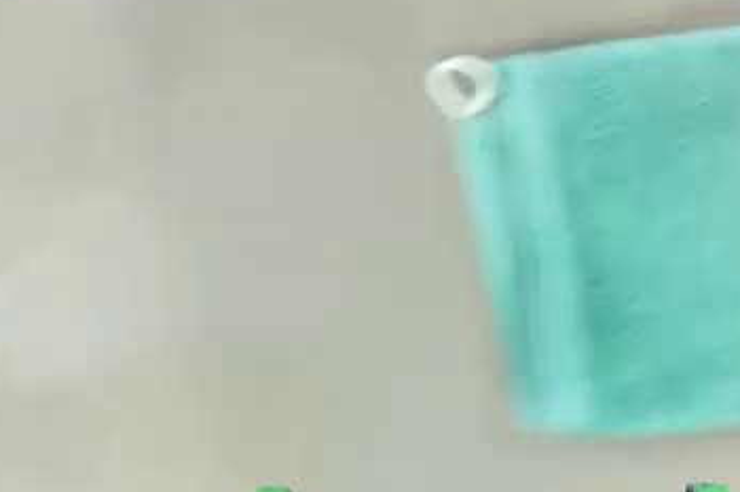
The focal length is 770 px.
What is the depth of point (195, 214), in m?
0.409
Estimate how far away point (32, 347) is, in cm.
45.7
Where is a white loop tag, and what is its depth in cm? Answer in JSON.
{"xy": [461, 85], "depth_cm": 36.3}
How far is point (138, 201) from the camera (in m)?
0.415
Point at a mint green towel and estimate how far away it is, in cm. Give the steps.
Pixel: (667, 186)
Opposite edges: (647, 38), (693, 430)
Size in pixels = sqrt((693 - 647)^2 + (430 - 38)^2) = 395 px
Physical size ≈ 18.2 cm
Distance = focal length * physical size / size in pixels = 770 * 18.2 / 395 = 35.5 cm
